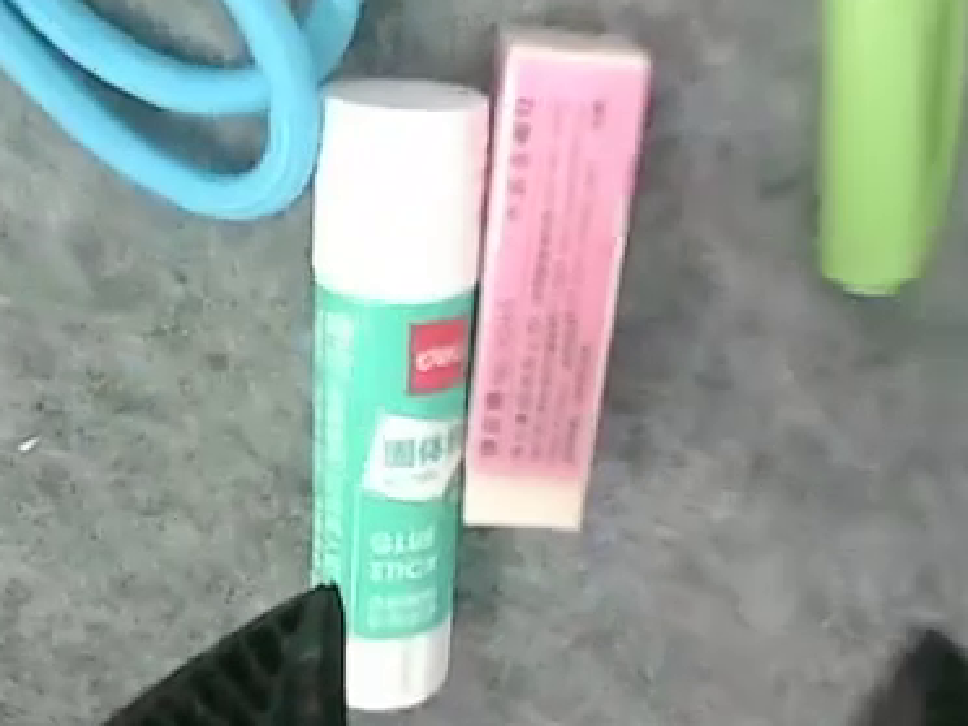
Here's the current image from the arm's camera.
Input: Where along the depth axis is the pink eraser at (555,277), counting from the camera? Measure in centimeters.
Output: About 13.9 cm
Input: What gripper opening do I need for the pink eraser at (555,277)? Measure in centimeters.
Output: About 1.6 cm
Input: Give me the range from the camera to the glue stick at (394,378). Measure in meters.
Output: About 0.141 m
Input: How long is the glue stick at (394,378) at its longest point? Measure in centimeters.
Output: About 8.3 cm
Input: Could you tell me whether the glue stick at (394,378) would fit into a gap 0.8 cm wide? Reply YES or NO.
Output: NO
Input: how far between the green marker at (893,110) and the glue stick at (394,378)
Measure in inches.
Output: About 2.6 in
